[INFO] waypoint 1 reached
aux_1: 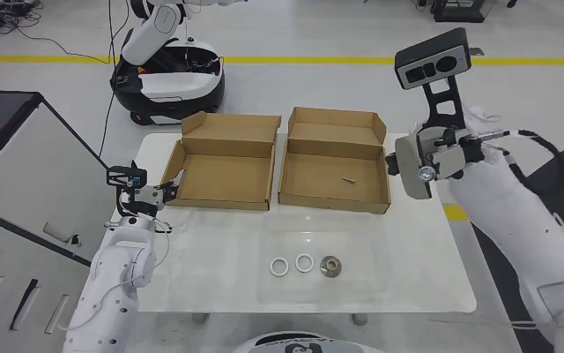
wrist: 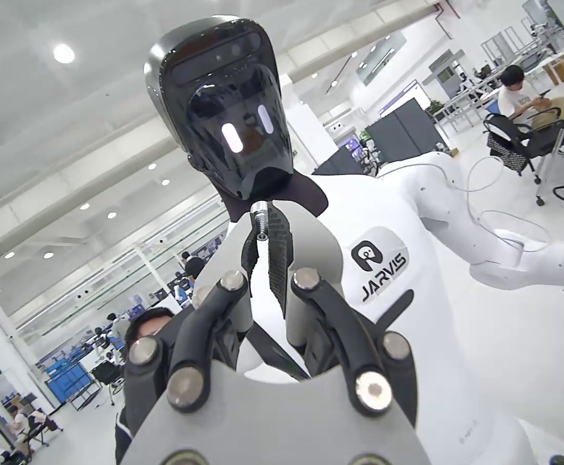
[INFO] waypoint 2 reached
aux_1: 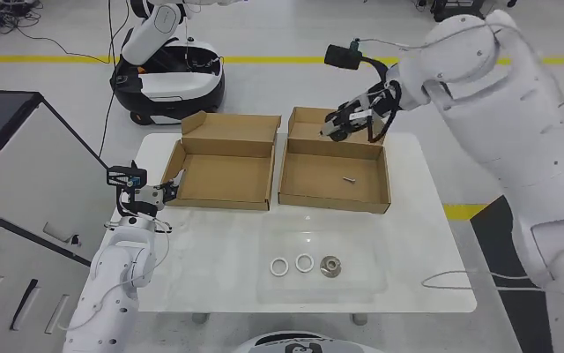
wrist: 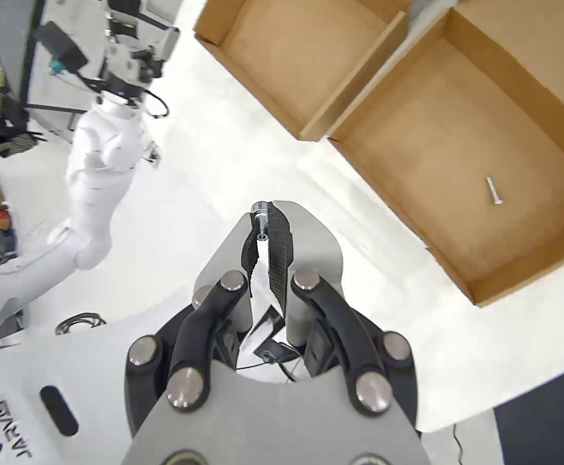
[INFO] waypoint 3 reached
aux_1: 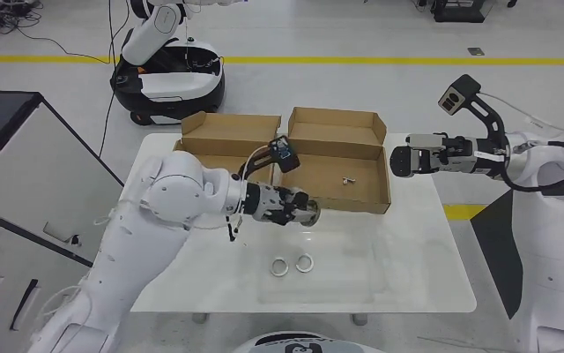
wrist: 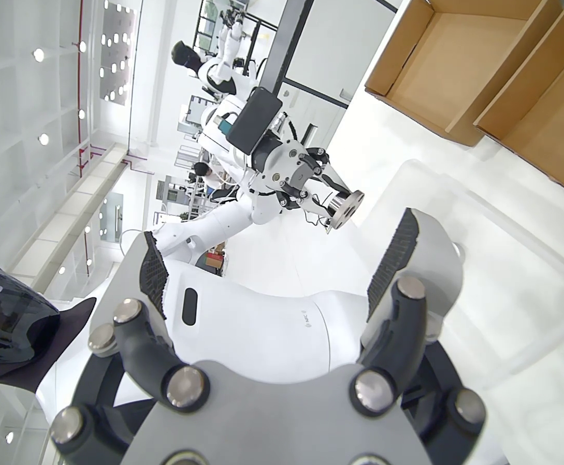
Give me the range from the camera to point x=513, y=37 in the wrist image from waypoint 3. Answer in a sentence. Point x=513, y=37 in the wrist image from waypoint 3 appears at a camera distance of 0.34 m.
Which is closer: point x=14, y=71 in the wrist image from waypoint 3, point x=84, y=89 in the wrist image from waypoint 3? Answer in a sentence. Measured from the camera, the closer of point x=14, y=71 in the wrist image from waypoint 3 and point x=84, y=89 in the wrist image from waypoint 3 is point x=14, y=71 in the wrist image from waypoint 3.
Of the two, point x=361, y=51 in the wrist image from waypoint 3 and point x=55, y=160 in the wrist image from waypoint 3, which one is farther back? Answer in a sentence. Between point x=361, y=51 in the wrist image from waypoint 3 and point x=55, y=160 in the wrist image from waypoint 3, the more distant from the lens is point x=55, y=160 in the wrist image from waypoint 3.
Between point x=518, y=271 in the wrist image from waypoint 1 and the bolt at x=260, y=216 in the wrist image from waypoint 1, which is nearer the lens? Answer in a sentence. In the comparison between the bolt at x=260, y=216 in the wrist image from waypoint 1 and point x=518, y=271 in the wrist image from waypoint 1, the closer to the camera is the bolt at x=260, y=216 in the wrist image from waypoint 1.
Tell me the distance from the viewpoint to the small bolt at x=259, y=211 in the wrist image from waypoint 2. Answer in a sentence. Seen from the camera, the small bolt at x=259, y=211 in the wrist image from waypoint 2 lies at a depth of 0.12 m.
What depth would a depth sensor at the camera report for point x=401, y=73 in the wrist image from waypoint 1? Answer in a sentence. Point x=401, y=73 in the wrist image from waypoint 1 appears at a camera distance of 4.98 m.
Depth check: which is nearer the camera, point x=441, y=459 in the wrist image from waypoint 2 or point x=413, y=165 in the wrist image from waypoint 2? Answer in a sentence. Looking at point x=441, y=459 in the wrist image from waypoint 2 and point x=413, y=165 in the wrist image from waypoint 2, the camera sits closer to point x=413, y=165 in the wrist image from waypoint 2.
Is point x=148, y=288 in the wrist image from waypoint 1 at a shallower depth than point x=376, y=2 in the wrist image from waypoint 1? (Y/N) N.
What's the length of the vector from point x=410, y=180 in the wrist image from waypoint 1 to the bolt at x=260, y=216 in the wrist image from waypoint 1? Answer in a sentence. A straight line from point x=410, y=180 in the wrist image from waypoint 1 to the bolt at x=260, y=216 in the wrist image from waypoint 1 would be 0.33 m long.
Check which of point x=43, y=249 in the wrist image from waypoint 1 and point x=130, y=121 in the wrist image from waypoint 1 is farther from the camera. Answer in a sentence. Between point x=130, y=121 in the wrist image from waypoint 1 and point x=43, y=249 in the wrist image from waypoint 1, the one that lies farther from the camera is point x=43, y=249 in the wrist image from waypoint 1.
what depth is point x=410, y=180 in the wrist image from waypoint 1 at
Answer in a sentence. Along the camera's viewing axis, point x=410, y=180 in the wrist image from waypoint 1 is 0.37 m out.
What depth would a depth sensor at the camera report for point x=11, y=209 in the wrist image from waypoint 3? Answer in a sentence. The camera's distance to point x=11, y=209 in the wrist image from waypoint 3 comes out to 3.35 m.
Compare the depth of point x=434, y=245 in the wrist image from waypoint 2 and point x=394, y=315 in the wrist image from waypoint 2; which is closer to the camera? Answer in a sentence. Between point x=434, y=245 in the wrist image from waypoint 2 and point x=394, y=315 in the wrist image from waypoint 2, the one more in the foreground is point x=434, y=245 in the wrist image from waypoint 2.
